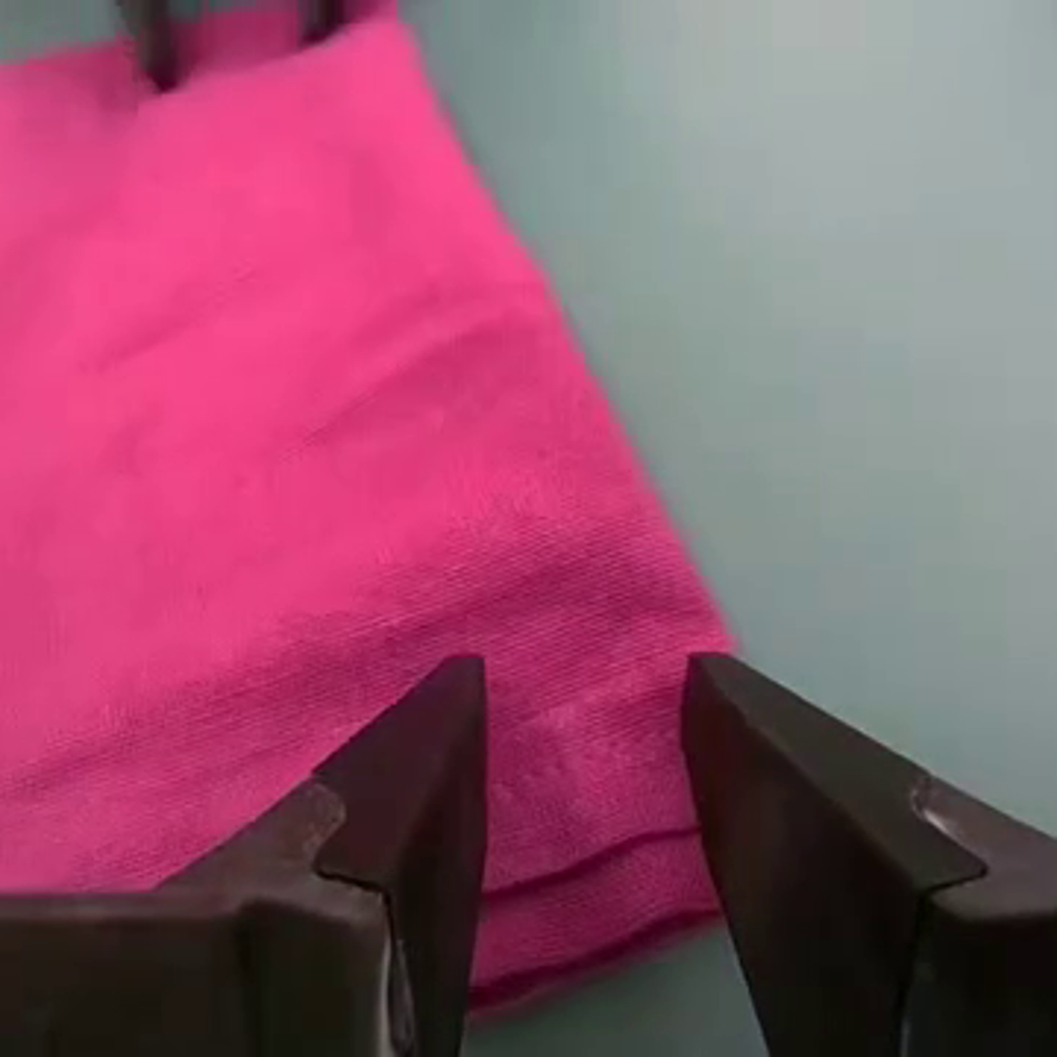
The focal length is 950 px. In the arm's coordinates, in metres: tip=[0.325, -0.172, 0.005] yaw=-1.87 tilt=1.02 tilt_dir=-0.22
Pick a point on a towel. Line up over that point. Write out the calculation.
Towel: pixel (54, 468)
Where the gripper would land: (594, 753)
Error right in the image ≈ -0.084 m
Error up in the image ≈ 0.052 m
Image right, in the arm's axes = (cos(yaw), sin(yaw)) = (cos(-1.87), sin(-1.87)) = (-0.295, -0.956)
Image up, in the arm's axes = (-sin(yaw), cos(yaw)) = (0.956, -0.295)
Move = error right · image right + error up · image up = -0.084 · (-0.295, -0.956) + 0.052 · (0.956, -0.295) = (0.074, 0.065) m
Goal = tip + move = (0.325, -0.172) + (0.074, 0.065) = (0.399, -0.107) m
Length of the move = √(0.074² + 0.065²) = 0.098 m
Lined up before moving (within 0.02 m)? 0.098 ≥ 0.02, so no
